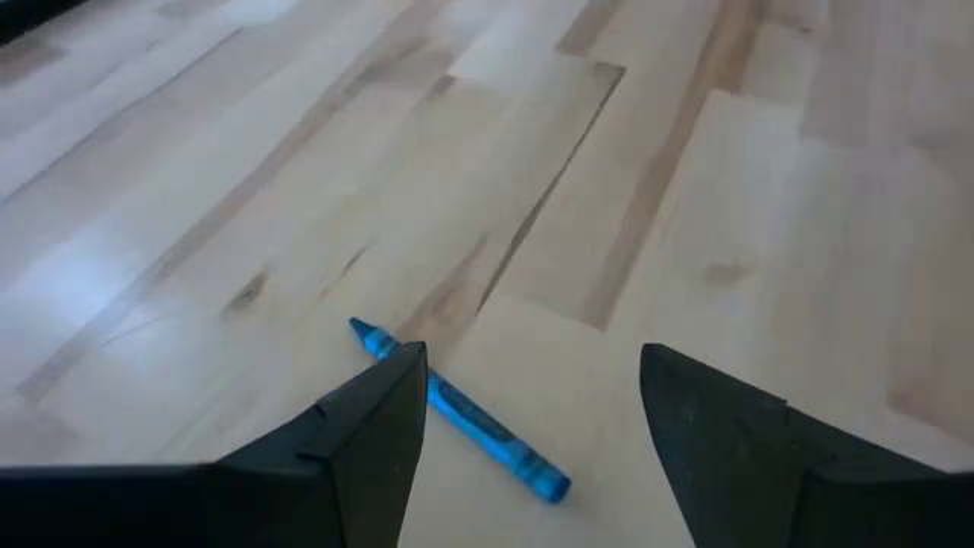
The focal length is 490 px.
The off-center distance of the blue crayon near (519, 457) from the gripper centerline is 0.2 cm to the left.
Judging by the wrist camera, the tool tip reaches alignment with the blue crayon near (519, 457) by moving down.
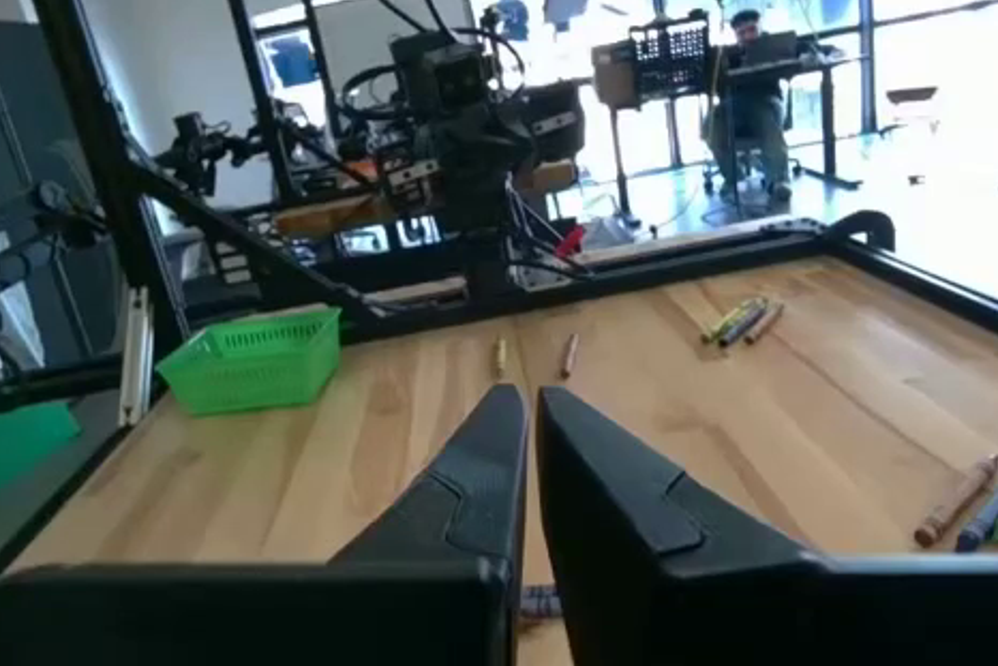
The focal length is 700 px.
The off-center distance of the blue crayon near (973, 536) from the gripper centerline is 22.2 cm to the right.
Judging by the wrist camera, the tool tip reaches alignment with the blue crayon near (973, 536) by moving down.
